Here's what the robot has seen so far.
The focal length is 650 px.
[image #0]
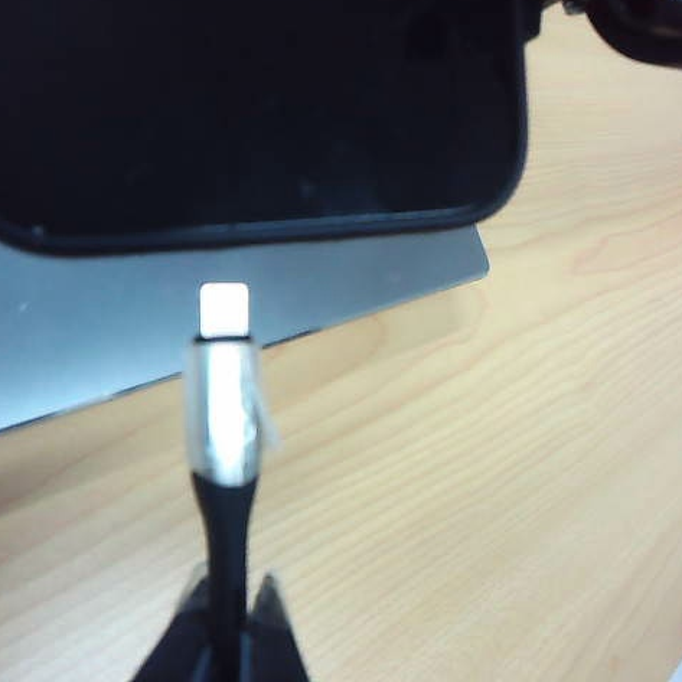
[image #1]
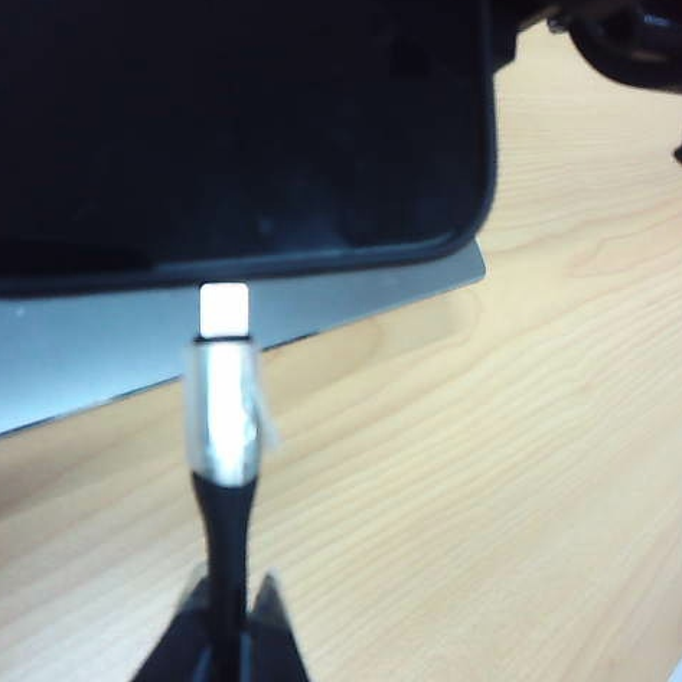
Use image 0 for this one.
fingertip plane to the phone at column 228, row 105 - 0.018 meters.
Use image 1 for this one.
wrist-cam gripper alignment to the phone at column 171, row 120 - Left 0.005 meters and up 0.064 meters.
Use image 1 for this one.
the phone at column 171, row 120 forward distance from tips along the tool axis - 0.013 meters.
